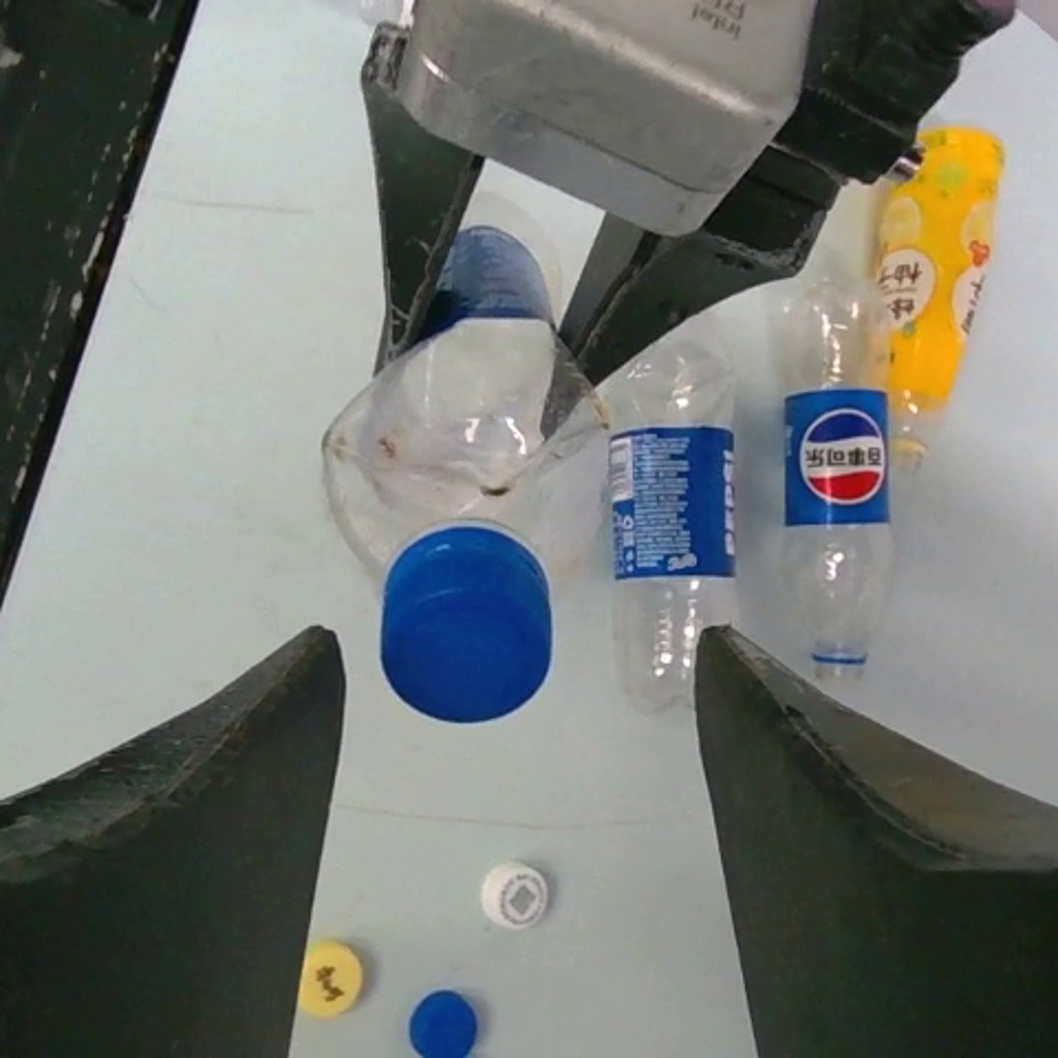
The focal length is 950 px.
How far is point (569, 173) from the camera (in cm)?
11.3
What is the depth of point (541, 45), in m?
0.098
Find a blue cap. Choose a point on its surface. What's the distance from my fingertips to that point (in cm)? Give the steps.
Where the fingertips would meet: at (514, 644), depth ≈ 14.9 cm
Blue cap: at (466, 624), depth ≈ 15.8 cm
Ahead = object depth - fingertip depth = 15.8 - 14.9 = 0.9 cm
Right of the fingertips ≈ -0.8 cm
Down from the fingertips ≈ -0.2 cm
Distance = √(ahead² + right² + down²) = √(0.9² + (-0.8)² + (-0.2)²) = 1.2 cm
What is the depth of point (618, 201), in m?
0.116
